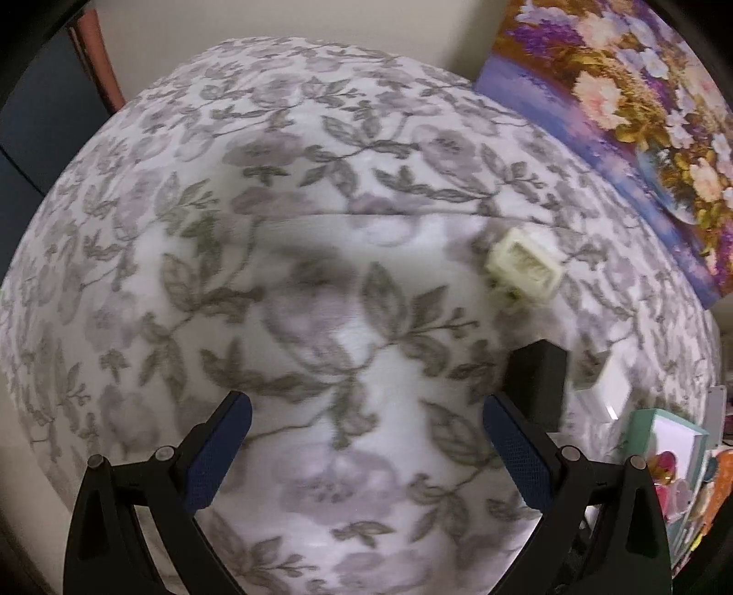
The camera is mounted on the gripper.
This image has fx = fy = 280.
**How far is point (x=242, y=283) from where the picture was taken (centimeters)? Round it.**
17 cm

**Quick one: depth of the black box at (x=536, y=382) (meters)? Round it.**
0.13 m

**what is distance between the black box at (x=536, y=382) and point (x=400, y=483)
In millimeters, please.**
97 mm

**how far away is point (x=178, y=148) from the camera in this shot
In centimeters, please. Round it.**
20 cm

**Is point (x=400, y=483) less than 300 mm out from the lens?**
Yep

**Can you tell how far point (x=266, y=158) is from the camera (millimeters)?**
198 mm

